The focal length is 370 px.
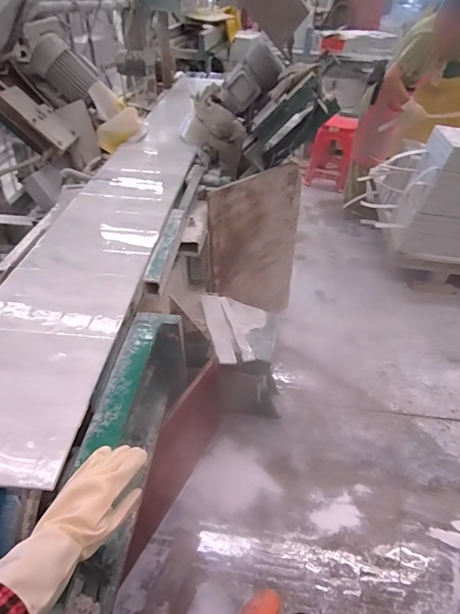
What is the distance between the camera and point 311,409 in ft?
4.861

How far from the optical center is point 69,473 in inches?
22.49

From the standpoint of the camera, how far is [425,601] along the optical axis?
1005 mm

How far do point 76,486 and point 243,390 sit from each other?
0.779 meters

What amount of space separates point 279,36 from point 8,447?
1.302 meters

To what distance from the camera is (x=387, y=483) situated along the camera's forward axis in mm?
1265

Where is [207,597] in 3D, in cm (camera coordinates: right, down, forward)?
(-6.6, 83.8, 102.2)

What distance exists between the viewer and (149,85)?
2.132 meters

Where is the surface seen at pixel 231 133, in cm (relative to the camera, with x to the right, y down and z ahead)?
(0.6, -69.3, 155.6)

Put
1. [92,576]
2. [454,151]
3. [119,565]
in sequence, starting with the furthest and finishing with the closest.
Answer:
1. [454,151]
2. [119,565]
3. [92,576]

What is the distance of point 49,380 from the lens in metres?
0.635

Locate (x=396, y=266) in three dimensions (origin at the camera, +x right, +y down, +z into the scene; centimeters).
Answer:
(89.4, -21.1, 199.5)

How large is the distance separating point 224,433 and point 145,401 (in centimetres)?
66.3

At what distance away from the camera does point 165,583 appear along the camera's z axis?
2.964 feet

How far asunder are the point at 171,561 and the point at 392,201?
213.5 centimetres

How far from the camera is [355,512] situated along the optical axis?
3.899 feet

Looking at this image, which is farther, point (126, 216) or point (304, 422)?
point (304, 422)

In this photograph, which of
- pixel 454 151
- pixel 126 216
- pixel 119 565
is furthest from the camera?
pixel 454 151

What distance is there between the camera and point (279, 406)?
1476 millimetres

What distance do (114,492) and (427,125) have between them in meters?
2.453

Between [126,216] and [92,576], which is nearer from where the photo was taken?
[92,576]

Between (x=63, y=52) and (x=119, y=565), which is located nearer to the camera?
(x=119, y=565)

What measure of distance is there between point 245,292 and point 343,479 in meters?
0.830
